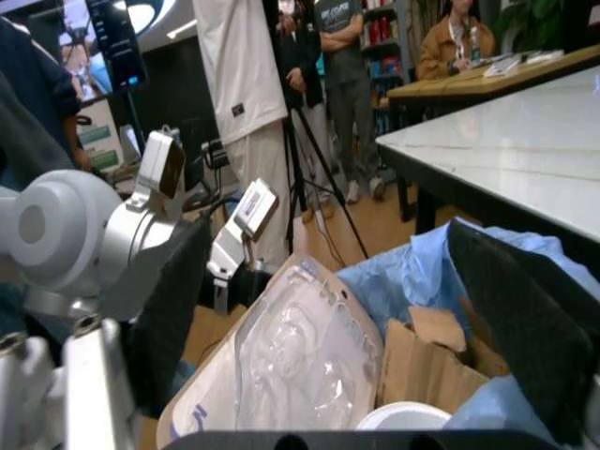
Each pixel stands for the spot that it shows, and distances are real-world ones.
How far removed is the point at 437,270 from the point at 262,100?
98.1 centimetres

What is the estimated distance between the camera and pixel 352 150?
2.692m

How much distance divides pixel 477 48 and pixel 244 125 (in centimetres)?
173.1

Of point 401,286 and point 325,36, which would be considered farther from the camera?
point 325,36

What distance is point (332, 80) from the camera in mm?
2482

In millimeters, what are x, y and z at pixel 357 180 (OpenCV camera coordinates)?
(561, -328, 2755)

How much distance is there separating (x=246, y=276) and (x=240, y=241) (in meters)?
0.025

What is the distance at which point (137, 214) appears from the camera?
1.009 feet

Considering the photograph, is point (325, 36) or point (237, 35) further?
point (325, 36)

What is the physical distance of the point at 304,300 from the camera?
0.862 feet

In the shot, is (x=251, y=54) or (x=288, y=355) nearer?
(x=288, y=355)

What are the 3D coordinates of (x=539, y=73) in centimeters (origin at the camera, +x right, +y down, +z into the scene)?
(101.9, -48.6, 124.9)

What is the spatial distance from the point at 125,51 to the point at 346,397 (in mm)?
2107

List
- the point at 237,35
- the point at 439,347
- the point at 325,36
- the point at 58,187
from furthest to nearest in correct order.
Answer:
the point at 325,36 > the point at 237,35 > the point at 58,187 > the point at 439,347

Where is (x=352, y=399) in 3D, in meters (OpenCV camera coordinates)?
(0.044, 0.100, 0.237)

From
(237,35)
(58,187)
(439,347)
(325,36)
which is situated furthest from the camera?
(325,36)

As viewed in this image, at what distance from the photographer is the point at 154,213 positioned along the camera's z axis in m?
0.314

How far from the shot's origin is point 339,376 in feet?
0.795

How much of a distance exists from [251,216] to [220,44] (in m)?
0.954

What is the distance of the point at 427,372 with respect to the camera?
0.218m

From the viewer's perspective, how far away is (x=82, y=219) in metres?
0.284

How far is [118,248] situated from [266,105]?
2.968ft

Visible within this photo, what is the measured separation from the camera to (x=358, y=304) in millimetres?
286
